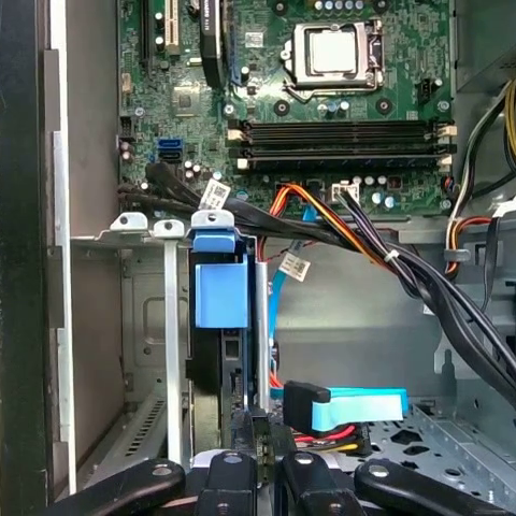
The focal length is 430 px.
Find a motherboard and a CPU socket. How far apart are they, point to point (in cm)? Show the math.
Motherboard: at (259, 96), depth: about 31.2 cm
CPU socket: at (331, 58), depth: about 30.8 cm
Offset across the image: about 5.9 cm
Depth offset = 31.2 - 30.8 = 0.4 cm
Total distance = sqrt(offset across the image^2 + depth offset^2) = sqrt(5.9^2 + 0.4^2) = 5.9 cm
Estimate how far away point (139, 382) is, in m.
0.33
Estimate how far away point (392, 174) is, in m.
0.31
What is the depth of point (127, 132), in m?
0.31
